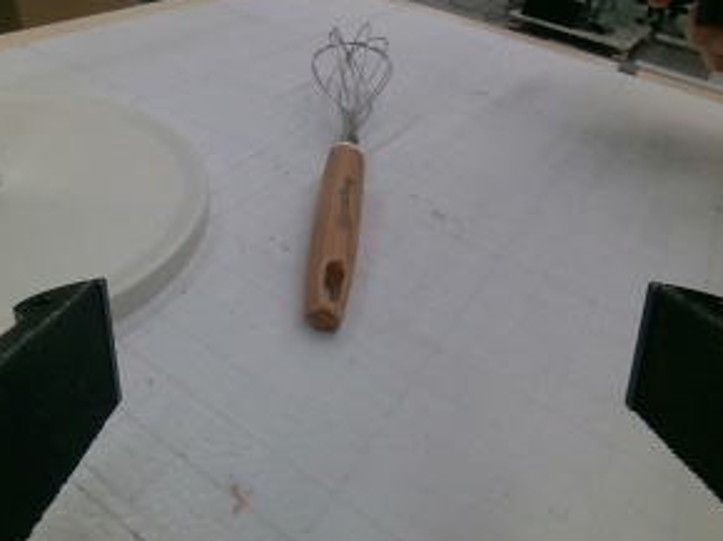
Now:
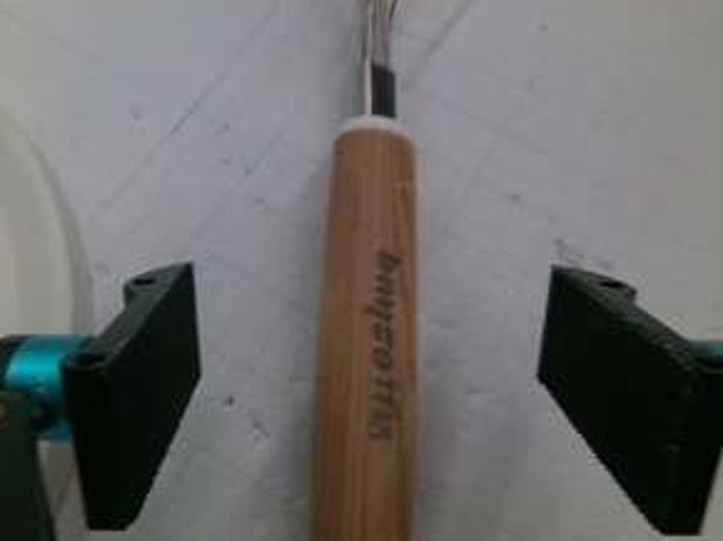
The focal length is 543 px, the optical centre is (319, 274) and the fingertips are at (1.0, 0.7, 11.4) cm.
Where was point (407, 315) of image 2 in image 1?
[356, 200]
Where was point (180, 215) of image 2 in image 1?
[254, 182]
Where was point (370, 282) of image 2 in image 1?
[340, 187]
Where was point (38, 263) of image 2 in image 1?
[193, 180]
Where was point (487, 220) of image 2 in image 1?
[400, 201]
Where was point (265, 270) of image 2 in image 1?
[292, 203]
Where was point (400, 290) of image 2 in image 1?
[353, 191]
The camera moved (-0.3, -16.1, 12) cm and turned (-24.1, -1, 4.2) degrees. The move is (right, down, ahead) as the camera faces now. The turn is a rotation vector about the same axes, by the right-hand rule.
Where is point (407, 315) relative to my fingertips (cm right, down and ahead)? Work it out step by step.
Match in image 1: (356, 200)
Lens distortion: small
Corrected for the turn = (356, 200) rotated by (24.1, 1, -4.2) degrees = (357, -67)
Disparity in y = -67 - 315 = -382 px
Pixels from centre = -67 - 274 = -341 px
Depth = (focal length * move down - pixels from centre * move ahead) / disparity = (543 * (-16.1) - (-341) * 12) / (-382) = (-8742.3 - (-4092)) / (-382) = -4650.3 / (-382) = 12.2 cm
Right of the camera = (x - centre x) * depth / focal length = (407 - 319) * 12.2 / 543 = 2.0 cm
Down from the camera = (y - centre y) * depth / focal length = (315 - 274) * 12.2 / 543 = 0.9 cm
Offset = (right, down, depth) - fingertips = (2.0, 0.9, 12.2) - (1.0, 0.7, 11.4) = (1.0, 0.2, 0.8) cm
Would the fingertips close on that exact spot? maybe
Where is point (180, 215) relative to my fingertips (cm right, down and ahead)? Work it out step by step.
Match in image 1: (254, 182)
Lens distortion: small
Corrected for the turn = (254, 182) rotated by (24.1, 1, -4.2) degrees = (236, -81)
Disparity in y = -81 - 215 = -296 px
Pixels from centre = -81 - 274 = -355 px
Depth = (focal length * move down - pixels from centre * move ahead) / disparity = (543 * (-16.1) - (-355) * 12) / (-296) = (-8742.3 - (-4260)) / (-296) = -4482.3 / (-296) = 15.1 cm
Right of the camera = (x - centre x) * depth / focal length = (180 - 319) * 15.1 / 543 = -3.9 cm
Down from the camera = (y - centre y) * depth / focal length = (215 - 274) * 15.1 / 543 = -1.6 cm
Offset = (right, down, depth) - fingertips = (-3.9, -1.6, 15.1) - (1.0, 0.7, 11.4) = (-4.9, -2.3, 3.7) cm
Would the fingertips close on that exact spot? no
